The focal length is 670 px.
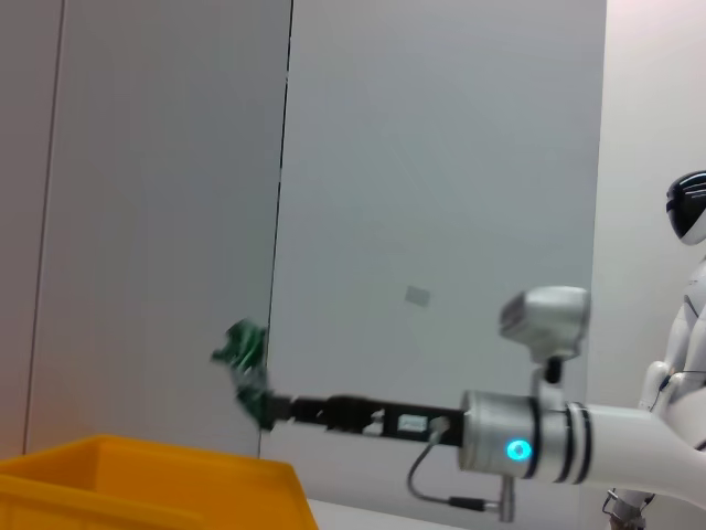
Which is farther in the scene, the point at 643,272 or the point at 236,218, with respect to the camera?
the point at 643,272

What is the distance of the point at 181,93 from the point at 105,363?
0.279 metres

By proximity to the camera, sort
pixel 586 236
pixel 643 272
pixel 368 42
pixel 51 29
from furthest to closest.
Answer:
pixel 643 272
pixel 368 42
pixel 586 236
pixel 51 29

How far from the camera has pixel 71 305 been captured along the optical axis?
0.547 m

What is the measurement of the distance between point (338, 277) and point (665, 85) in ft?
6.544

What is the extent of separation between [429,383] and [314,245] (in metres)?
0.233

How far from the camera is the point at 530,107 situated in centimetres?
82.1

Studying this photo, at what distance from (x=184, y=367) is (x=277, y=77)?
406mm

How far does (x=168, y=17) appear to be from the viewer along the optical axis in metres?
0.654

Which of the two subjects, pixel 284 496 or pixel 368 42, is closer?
pixel 284 496

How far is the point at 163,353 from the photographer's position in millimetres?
676

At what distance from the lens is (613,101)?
242.3 cm

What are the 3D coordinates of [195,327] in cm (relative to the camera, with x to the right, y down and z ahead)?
(-16.3, 6.4, 73.1)

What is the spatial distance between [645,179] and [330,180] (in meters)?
1.844

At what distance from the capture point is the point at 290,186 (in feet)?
2.969

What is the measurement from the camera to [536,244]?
0.807 m

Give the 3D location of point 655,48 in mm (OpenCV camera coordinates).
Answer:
(1095, -780, 2401)

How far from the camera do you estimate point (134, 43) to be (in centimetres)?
60.7

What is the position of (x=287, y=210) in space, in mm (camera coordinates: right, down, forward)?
(-79, -78, 904)

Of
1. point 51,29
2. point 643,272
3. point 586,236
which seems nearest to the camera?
point 51,29

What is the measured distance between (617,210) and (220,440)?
1.991 meters

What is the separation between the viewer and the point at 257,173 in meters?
0.849

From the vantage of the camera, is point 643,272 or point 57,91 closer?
point 57,91
